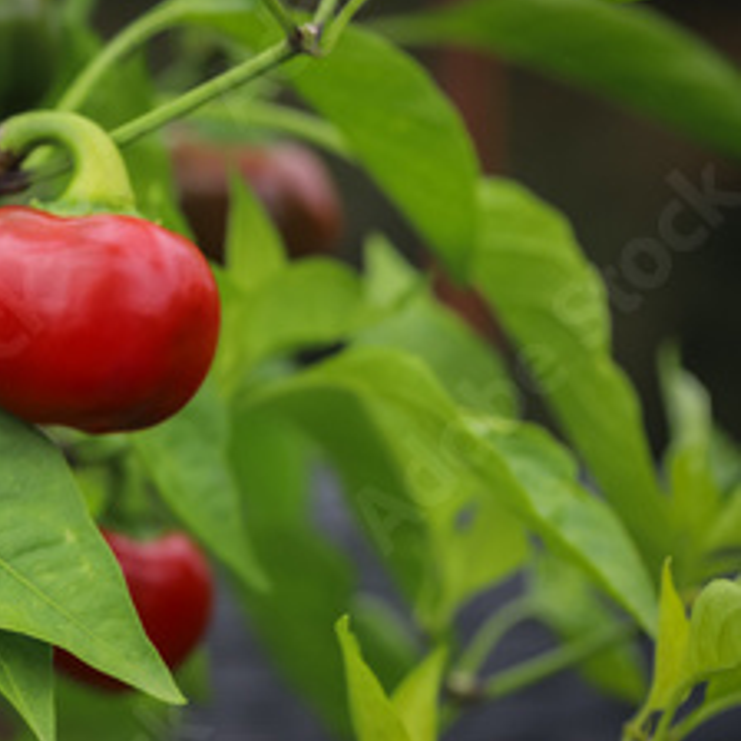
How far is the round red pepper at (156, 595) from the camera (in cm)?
64.4
